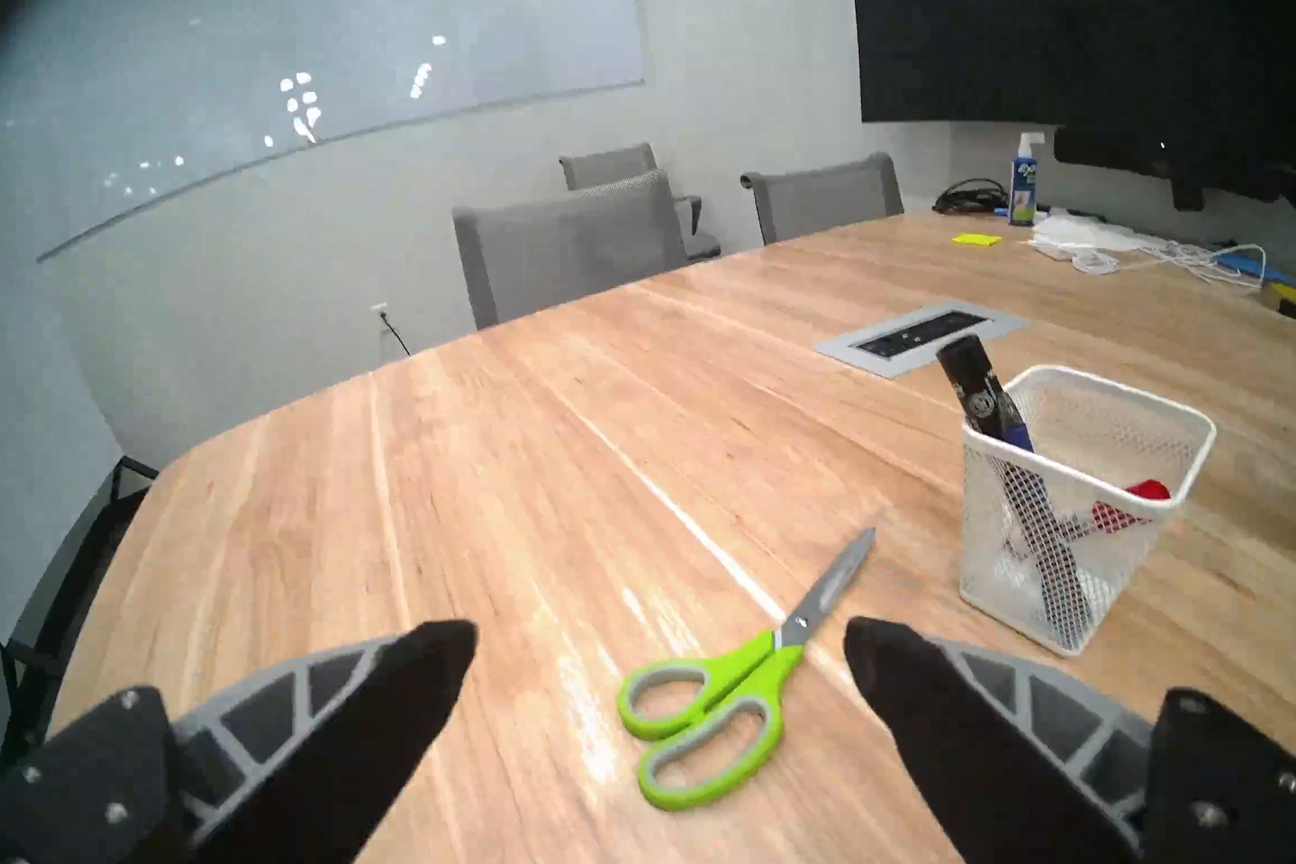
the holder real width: 9 centimetres
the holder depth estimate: 20 centimetres
